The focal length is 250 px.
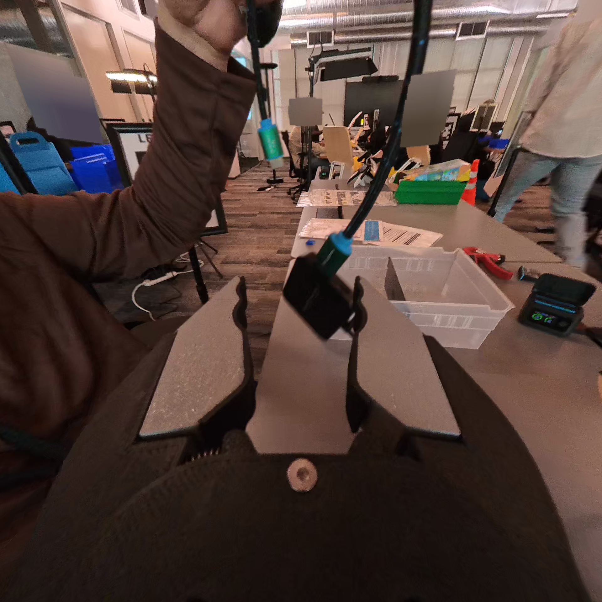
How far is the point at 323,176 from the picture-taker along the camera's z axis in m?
2.08

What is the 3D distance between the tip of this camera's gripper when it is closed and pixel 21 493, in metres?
0.33

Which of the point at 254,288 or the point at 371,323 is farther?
the point at 254,288

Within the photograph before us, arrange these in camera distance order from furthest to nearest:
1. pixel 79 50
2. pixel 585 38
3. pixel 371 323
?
1. pixel 79 50
2. pixel 585 38
3. pixel 371 323

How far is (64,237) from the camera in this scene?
1.094ft

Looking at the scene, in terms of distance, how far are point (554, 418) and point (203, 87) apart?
0.58 metres

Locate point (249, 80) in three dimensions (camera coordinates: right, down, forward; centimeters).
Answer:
(-5.3, -22.7, 26.0)

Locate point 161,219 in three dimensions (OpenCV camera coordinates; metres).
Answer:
(-0.198, -0.116, 0.360)

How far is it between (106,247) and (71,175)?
179.2cm

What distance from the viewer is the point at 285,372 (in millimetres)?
410

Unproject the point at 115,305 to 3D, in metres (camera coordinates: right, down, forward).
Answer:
(-1.379, 0.034, 1.875)

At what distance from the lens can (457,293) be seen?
0.52m

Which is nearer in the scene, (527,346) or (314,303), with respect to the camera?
(314,303)

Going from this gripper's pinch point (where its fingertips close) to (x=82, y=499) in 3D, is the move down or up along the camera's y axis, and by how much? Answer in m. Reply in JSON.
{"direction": "down", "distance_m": 0.053}

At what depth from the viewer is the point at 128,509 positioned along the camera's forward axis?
0.04 m

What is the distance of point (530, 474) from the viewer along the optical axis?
5.4 centimetres

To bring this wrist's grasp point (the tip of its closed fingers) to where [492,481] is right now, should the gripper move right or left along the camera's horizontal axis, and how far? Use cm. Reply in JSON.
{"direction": "right", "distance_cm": 4.0}

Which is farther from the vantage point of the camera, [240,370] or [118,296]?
[118,296]

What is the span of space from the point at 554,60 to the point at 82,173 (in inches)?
99.30

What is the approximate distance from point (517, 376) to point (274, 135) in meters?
0.48

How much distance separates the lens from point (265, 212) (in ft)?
12.16

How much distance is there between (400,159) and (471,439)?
7.749ft

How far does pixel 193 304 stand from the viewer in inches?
73.16

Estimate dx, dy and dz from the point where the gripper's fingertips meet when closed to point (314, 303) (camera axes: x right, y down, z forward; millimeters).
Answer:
(9, 15, 12)

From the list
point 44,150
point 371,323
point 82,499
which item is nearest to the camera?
point 82,499

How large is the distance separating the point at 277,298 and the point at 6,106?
3879 millimetres

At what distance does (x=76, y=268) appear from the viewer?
357 mm
